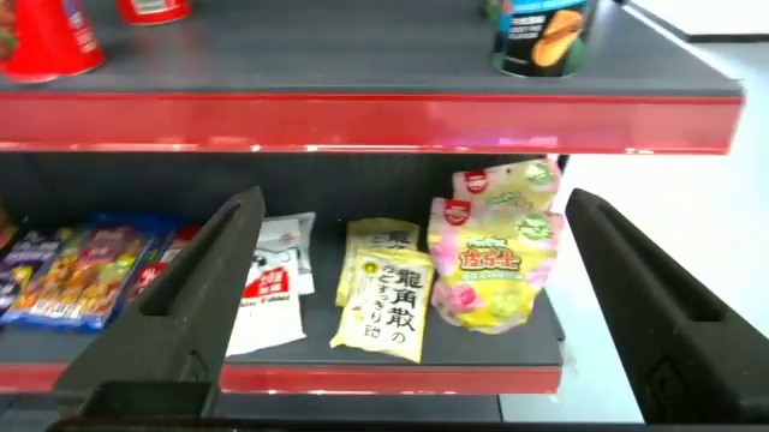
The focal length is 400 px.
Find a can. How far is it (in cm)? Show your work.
Position in the image: (541, 49)
Opposite edges: (495, 38), (584, 38)
Apparent span = 584 - 495 = 89 px
Real span ≈ 5.9 cm
Depth = focal length × real span / apparent span = 400 × 5.9 / 89 = 26.5 cm
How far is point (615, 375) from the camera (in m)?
1.101
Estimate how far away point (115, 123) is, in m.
0.277
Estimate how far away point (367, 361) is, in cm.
56.9
